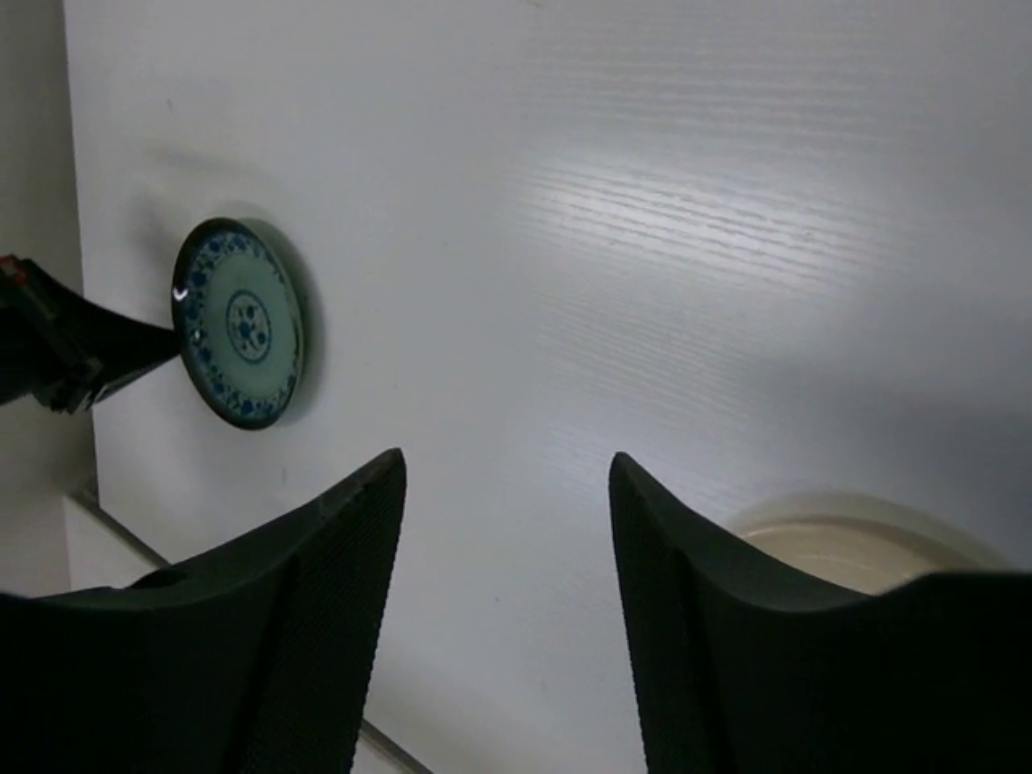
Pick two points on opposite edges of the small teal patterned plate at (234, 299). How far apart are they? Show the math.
True size ≈ 14.9 cm
Opposite edges: (213, 220), (265, 427)
Size in pixels = √((265 - 213)² + (427 - 220)²) = 213 px
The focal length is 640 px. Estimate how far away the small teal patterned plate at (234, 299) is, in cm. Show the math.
Depth = focal length × true size / size in pixels = 640 × 14.9 / 213 = 44.8 cm
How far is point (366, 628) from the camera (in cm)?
11.7
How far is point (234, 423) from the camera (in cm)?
46.7
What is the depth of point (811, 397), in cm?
25.6
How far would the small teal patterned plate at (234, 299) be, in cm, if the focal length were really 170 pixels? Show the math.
Depth = focal length × true size / size in pixels = 170 × 14.9 / 213 = 11.9 cm
